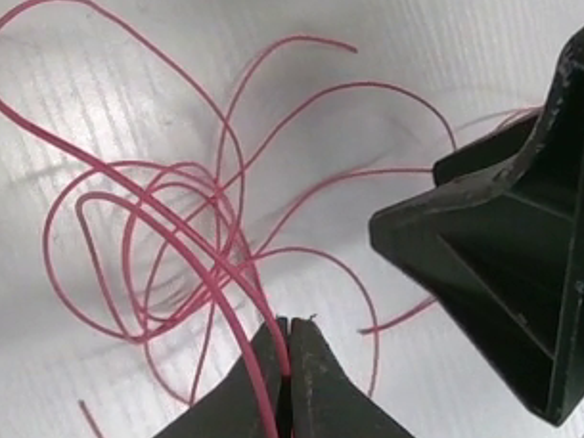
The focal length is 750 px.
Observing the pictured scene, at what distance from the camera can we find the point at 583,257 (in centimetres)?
14.4

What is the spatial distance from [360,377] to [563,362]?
0.334 feet

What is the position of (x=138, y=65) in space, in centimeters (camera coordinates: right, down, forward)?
(-4.6, -4.5, 22.0)

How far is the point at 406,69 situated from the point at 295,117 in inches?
1.77

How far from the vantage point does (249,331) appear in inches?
9.28

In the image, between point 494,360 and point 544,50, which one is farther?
point 544,50

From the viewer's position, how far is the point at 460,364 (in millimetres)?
271

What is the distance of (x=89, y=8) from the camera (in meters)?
0.21

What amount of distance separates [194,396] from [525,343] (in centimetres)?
10.3

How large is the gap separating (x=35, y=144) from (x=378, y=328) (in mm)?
127

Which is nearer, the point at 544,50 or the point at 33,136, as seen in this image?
the point at 33,136

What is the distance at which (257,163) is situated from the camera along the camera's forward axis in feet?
0.77

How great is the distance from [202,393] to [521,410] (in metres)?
0.13

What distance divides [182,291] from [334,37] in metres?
0.10

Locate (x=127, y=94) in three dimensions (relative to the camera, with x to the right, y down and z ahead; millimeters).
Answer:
(-50, -36, 219)

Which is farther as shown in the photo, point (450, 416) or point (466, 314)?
point (450, 416)

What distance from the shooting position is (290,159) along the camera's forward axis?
24.0 centimetres

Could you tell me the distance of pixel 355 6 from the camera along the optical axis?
0.25 m

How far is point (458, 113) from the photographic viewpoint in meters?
0.27

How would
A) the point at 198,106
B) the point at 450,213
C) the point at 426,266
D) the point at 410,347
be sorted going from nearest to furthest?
the point at 450,213
the point at 426,266
the point at 198,106
the point at 410,347

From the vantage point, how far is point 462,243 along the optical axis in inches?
7.42

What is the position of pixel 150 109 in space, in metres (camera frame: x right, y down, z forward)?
(-0.043, -0.032, 0.221)

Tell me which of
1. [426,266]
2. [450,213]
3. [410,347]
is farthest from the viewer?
[410,347]
